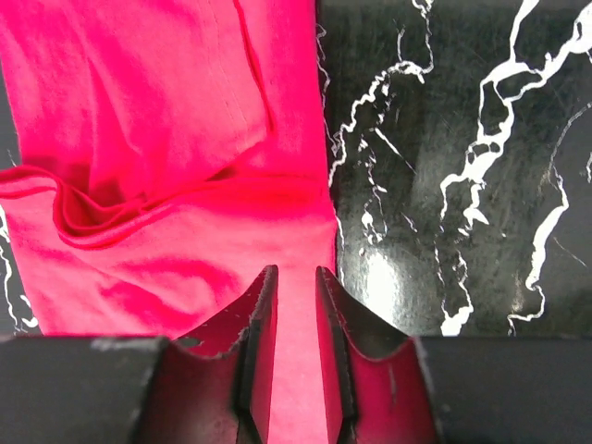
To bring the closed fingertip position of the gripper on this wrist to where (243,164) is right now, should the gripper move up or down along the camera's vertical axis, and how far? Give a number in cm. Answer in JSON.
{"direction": "up", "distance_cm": 5.3}

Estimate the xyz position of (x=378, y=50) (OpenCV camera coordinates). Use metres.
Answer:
(0.039, -0.086, 0.177)

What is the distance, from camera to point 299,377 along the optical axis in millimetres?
242

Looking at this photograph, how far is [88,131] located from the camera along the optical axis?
0.707 feet

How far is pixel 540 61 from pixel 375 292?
0.145 m

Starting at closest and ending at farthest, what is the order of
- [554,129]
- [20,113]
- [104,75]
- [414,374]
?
[414,374] → [554,129] → [104,75] → [20,113]

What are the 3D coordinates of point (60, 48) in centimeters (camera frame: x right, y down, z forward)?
(-13.5, -10.0, 20.2)

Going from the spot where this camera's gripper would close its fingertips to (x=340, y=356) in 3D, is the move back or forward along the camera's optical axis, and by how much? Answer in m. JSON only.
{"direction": "back", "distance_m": 0.090}

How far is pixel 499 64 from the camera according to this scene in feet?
0.552

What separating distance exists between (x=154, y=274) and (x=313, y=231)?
104mm

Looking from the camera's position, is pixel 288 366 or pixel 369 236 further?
pixel 288 366

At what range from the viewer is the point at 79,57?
0.660 ft

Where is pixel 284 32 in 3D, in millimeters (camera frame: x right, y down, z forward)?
(-7, -93, 174)

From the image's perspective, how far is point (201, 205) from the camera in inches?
7.58

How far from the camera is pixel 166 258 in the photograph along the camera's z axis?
8.50 inches

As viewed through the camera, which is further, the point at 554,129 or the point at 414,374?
the point at 554,129

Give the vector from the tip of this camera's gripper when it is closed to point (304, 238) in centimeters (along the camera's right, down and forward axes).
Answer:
(0.5, -1.3, 5.0)

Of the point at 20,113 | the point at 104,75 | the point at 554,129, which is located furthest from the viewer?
the point at 20,113

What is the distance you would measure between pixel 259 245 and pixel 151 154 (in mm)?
79

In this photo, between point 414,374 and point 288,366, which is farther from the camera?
point 288,366

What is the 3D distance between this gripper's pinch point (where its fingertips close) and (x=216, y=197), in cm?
7.2

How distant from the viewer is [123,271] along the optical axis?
223mm

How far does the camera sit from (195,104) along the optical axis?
0.621ft

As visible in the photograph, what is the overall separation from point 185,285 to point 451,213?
0.529ft

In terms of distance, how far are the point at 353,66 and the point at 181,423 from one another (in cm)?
18.0

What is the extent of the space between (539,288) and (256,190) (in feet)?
0.544

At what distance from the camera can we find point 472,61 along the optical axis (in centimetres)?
17.0
